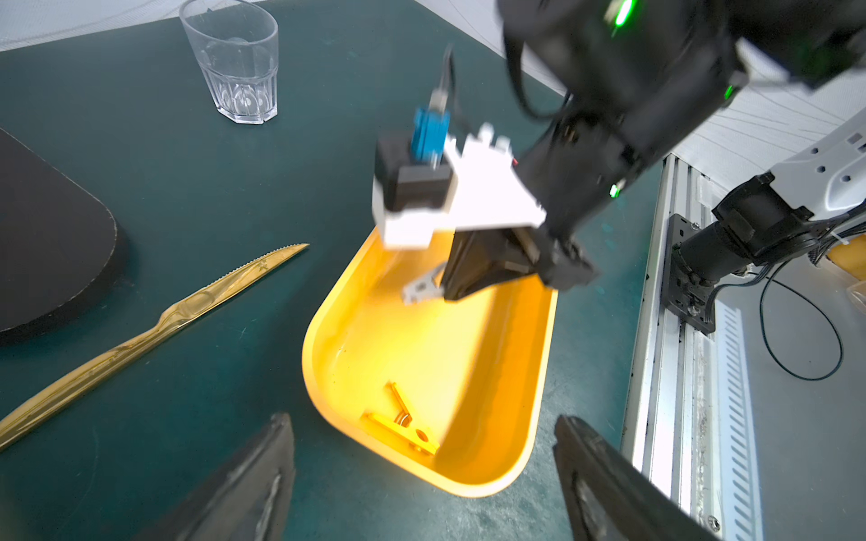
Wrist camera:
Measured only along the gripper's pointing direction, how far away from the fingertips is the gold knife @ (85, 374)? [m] ~0.082 m
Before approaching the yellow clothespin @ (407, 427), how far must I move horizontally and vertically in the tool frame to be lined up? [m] left: 0.017 m and down: 0.121 m
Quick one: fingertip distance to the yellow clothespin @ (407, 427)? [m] ~0.152 m
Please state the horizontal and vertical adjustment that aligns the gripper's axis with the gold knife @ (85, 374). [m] left: 0.223 m and down: 0.062 m
